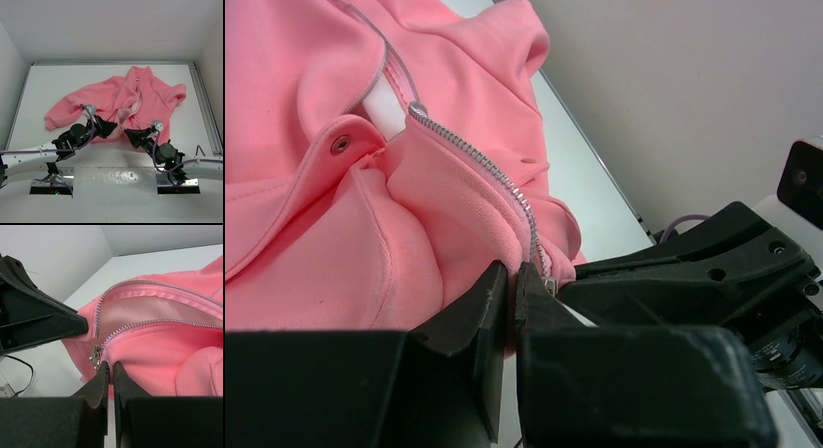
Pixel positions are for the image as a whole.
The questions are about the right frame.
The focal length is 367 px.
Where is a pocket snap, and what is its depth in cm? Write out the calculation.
Pixel: (340, 144)
Opposite edges: (331, 153), (349, 136)
Apparent size = sqrt((349 - 331)**2 + (153 - 136)**2) = 25 px
True size ~ 1.4 cm
Depth = focal length * true size / apparent size = 367 * 1.4 / 25 = 20.6 cm
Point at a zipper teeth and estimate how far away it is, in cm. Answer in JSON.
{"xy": [482, 160], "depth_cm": 14.9}
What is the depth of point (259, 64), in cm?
28.1
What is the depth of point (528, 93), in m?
0.46
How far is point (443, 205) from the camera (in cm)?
16.5
